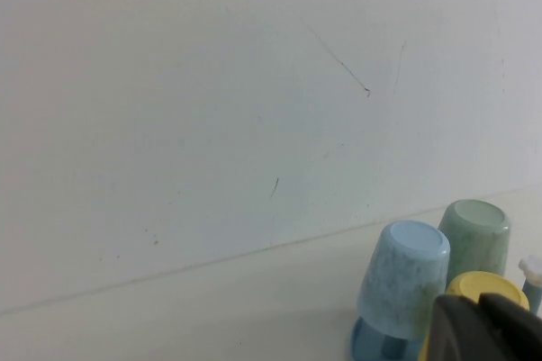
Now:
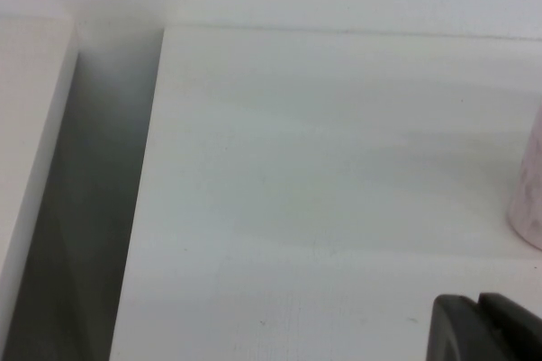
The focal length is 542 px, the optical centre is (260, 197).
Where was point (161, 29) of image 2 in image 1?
out of view
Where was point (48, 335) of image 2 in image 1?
out of view
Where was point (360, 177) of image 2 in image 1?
out of view
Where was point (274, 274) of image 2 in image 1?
out of view
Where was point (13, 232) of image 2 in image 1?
out of view
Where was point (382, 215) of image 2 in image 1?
out of view
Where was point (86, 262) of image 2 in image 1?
out of view
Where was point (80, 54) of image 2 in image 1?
out of view
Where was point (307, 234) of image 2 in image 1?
out of view
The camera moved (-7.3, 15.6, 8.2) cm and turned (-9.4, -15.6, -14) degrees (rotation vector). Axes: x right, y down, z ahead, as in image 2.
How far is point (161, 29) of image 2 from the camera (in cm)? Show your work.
Same point in image 1: out of view, so can't triangulate
Depth: about 58.1 cm
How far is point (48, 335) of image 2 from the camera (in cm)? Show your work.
Same point in image 1: out of view, so can't triangulate
Depth: about 92.8 cm
